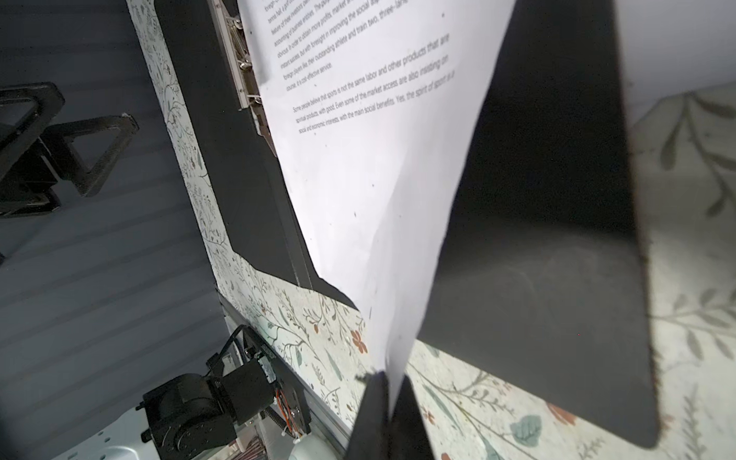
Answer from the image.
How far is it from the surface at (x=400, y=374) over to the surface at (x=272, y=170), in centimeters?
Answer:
22 centimeters
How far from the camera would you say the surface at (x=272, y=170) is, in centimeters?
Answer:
28 centimeters
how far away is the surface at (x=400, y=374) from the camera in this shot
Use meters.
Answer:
0.09 meters
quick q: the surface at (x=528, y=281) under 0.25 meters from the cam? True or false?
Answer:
true
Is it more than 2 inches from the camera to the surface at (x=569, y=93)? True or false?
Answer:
true
